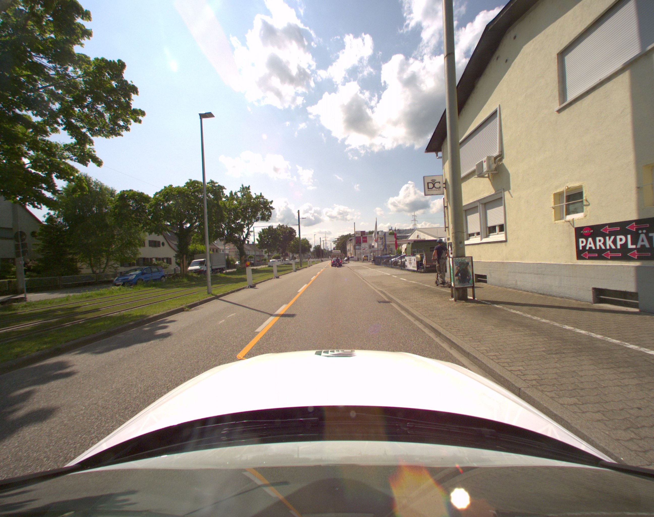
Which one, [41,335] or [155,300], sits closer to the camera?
[41,335]

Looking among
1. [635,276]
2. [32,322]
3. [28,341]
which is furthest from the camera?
[32,322]

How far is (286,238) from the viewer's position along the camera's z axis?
71.7 metres

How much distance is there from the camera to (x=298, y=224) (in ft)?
142

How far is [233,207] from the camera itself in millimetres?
35636

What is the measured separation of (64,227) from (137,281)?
40.0 feet

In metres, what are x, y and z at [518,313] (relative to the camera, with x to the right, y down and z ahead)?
(4.13, 1.23, 5.39)

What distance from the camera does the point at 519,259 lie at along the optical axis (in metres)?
8.01

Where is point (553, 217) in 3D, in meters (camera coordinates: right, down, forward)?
(6.11, -1.07, 6.73)

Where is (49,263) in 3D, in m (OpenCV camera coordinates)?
(-24.71, 0.53, 21.45)

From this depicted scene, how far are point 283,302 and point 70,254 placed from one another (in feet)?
86.8

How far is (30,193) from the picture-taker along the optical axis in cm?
1026

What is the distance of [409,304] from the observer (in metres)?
7.31

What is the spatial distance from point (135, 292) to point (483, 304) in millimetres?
17549

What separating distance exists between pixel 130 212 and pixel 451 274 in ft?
94.8

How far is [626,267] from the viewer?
5.07 meters

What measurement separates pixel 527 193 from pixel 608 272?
10.3ft

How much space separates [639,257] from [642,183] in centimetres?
142

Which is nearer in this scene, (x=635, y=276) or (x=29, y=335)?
(x=635, y=276)

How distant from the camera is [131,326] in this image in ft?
20.7

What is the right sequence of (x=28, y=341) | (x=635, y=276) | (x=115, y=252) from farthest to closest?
(x=115, y=252)
(x=28, y=341)
(x=635, y=276)

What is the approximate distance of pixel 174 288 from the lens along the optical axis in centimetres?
1607

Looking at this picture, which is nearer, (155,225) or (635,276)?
(635,276)
